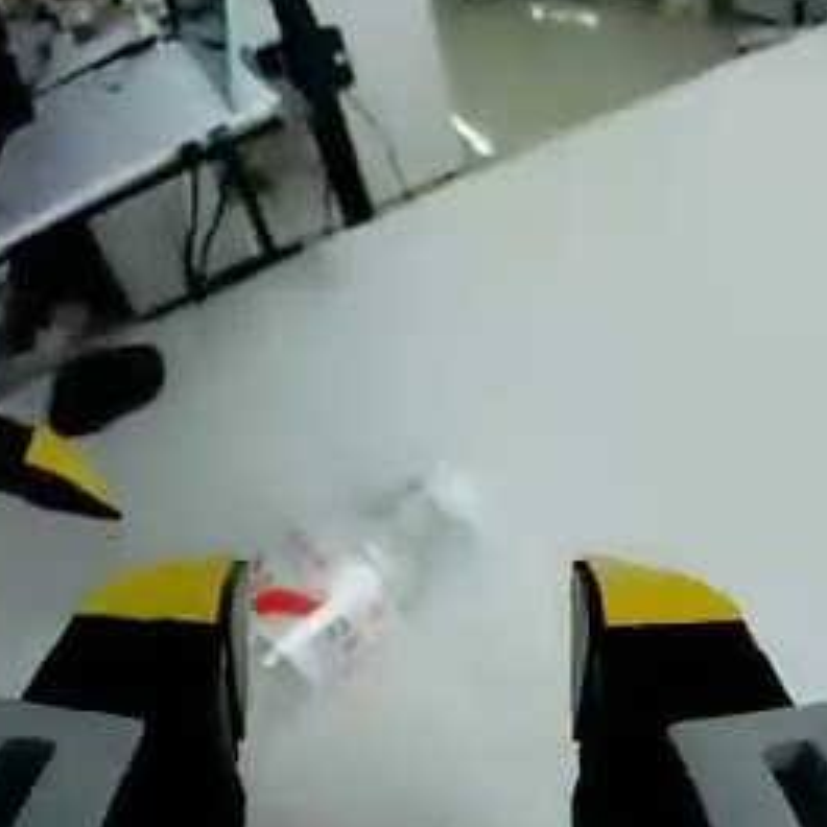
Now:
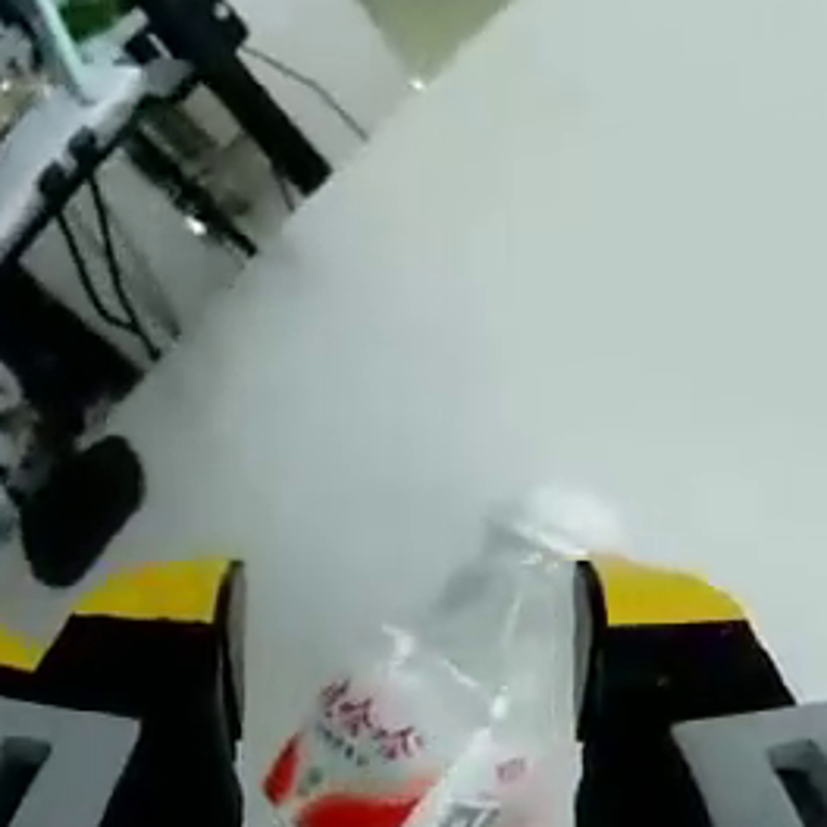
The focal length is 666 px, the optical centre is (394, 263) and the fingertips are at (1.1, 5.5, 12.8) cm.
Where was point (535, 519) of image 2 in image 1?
[434, 480]
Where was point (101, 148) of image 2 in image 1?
[229, 141]
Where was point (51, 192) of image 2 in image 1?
[186, 157]
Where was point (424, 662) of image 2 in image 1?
[345, 526]
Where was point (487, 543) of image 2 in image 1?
[405, 484]
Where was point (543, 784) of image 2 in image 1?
[394, 631]
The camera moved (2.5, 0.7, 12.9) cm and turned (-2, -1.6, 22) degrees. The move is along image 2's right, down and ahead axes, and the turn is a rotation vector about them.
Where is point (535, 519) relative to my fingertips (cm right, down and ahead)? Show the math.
In image 1: (434, 480)
Lens distortion: significant, but it mostly cancels in the depth
Without the rotation = (434, 480) rotated by (2, 1.6, -22) degrees = (525, 422)
Disparity in y = 422 - 519 = -97 px
Pixels from centre = 422 - 263 = 159 px
Depth = (focal length * move down - pixels from centre * move ahead) / disparity = (666 * 0.7 - 159 * 12.9) / (-97) = (466.2 - 2051.1) / (-97) = -1584.9 / (-97) = 16.3 cm
Right of the camera ≈ 3.7 cm
Down from the camera ≈ 6.7 cm
From the fingertips = (right, down, depth) - fingertips = (3.7, 6.7, 16.3) - (1.1, 5.5, 12.8) = (2.6, 1.2, 3.5) cm
Would closing now pinch that exact spot? no
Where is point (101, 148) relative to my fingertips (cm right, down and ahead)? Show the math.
In image 1: (229, 141)
Lens distortion: too large to triangulate
Estimated depth ≈ 30.9 cm
Right of the camera ≈ -14.8 cm
Down from the camera ≈ -5.8 cm
From the fingertips = (right, down, depth) - fingertips = (-14.8, -5.8, 30.9) - (1.1, 5.5, 12.8) = (-15.9, -11.3, 18.1) cm
Would closing now pinch that exact spot? no
